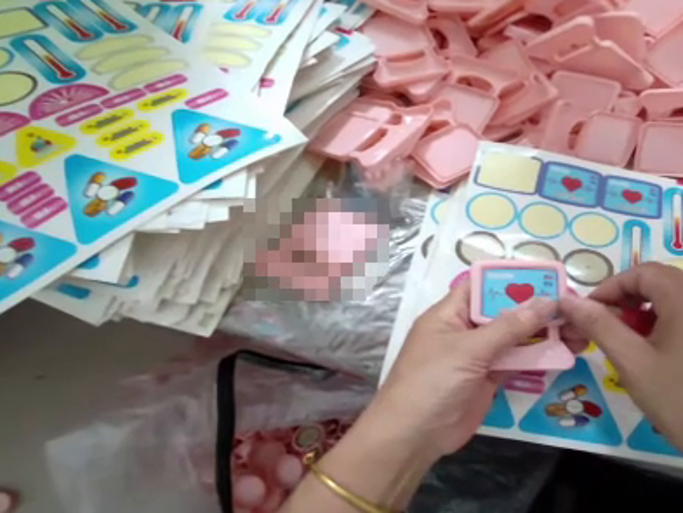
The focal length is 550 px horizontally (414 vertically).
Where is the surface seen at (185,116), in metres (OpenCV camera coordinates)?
(-0.089, -0.109, 0.334)

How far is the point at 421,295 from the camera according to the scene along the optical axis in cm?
38.0

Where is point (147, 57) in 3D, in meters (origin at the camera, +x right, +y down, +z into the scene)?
(-0.122, -0.169, 0.366)

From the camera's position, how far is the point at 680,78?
0.379 metres

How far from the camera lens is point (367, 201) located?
400 millimetres

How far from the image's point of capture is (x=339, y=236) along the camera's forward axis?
0.401 meters

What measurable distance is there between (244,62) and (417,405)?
292mm

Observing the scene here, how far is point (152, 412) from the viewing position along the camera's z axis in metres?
0.561

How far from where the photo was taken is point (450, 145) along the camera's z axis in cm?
42.0

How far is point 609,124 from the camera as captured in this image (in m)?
0.410

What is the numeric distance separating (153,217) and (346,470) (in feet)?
0.633

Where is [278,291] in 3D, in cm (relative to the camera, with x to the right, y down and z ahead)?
(-4.0, 3.0, 39.8)

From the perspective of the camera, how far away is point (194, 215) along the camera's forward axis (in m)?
0.313

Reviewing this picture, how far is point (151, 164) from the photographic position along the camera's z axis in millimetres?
321
